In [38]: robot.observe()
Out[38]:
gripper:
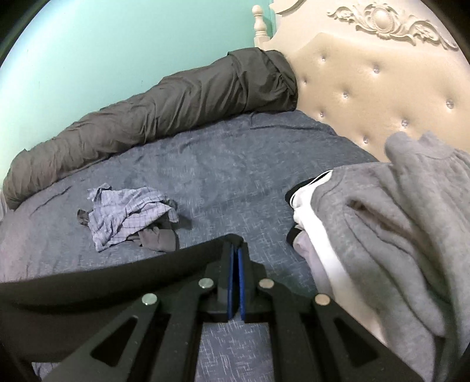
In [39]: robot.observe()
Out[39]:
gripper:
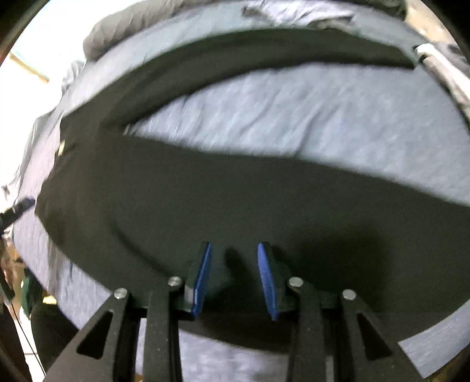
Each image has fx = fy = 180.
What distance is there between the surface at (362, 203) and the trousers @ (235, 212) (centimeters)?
around 11.6cm
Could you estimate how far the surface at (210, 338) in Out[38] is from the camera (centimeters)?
around 18.3cm
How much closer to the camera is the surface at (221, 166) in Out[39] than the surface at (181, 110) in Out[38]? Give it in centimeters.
39.2cm
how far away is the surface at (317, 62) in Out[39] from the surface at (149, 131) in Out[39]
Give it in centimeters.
around 28.2cm
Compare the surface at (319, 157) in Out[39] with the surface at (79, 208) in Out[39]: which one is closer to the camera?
the surface at (319, 157) in Out[39]
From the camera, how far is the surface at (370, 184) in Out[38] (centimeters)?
around 14.5cm
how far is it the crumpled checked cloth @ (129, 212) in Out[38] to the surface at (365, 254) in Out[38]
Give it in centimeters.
around 36.3cm
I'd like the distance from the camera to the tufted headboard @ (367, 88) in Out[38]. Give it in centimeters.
around 27.8cm
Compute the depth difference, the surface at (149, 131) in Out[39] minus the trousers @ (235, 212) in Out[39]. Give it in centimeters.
around 8.1cm
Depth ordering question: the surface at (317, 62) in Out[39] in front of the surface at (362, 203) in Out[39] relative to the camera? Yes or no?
no
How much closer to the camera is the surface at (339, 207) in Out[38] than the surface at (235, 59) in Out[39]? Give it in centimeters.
5.3cm
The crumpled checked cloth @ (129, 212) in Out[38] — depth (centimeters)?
around 30.5cm
